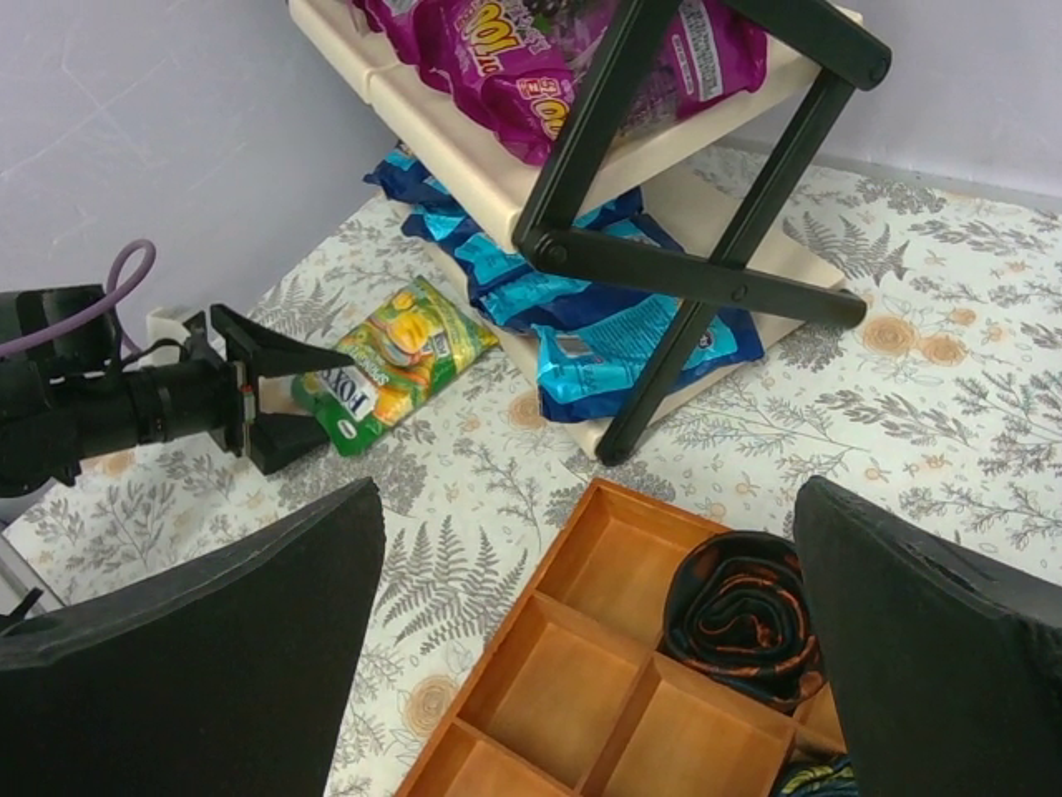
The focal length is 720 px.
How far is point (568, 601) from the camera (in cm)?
47.7
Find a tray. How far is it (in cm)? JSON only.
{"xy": [586, 718], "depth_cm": 43.1}
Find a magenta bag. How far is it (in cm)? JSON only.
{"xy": [513, 48], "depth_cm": 37.0}
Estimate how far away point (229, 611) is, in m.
0.087
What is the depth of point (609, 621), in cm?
46.5
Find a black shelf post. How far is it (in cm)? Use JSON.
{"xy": [714, 283], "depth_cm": 44.7}
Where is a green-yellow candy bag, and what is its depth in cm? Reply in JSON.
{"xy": [415, 344], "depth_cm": 62.9}
